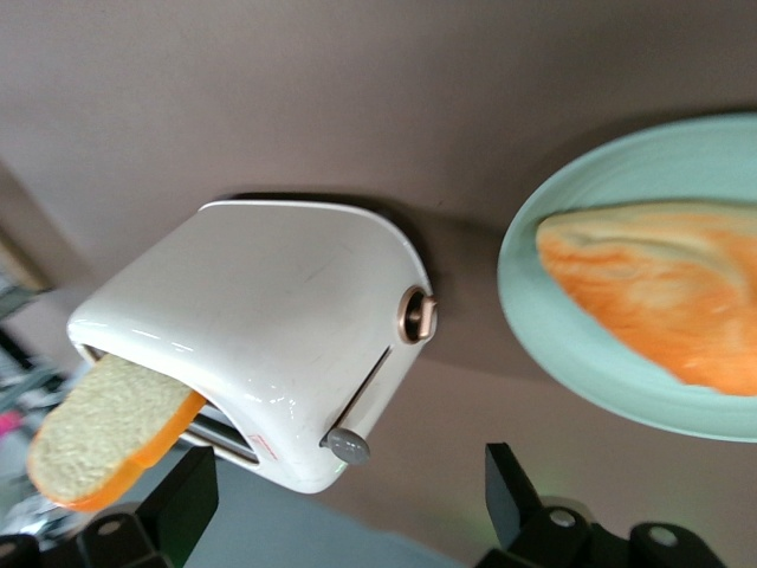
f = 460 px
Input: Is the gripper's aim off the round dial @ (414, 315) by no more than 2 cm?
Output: no
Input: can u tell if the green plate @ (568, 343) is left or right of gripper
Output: Right.
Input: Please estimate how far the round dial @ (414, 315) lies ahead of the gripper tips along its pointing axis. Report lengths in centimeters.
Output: Around 15 cm to go.
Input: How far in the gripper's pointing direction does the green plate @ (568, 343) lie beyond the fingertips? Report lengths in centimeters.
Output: 14 cm.
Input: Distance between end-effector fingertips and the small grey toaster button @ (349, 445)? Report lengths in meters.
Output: My estimate: 0.08 m.
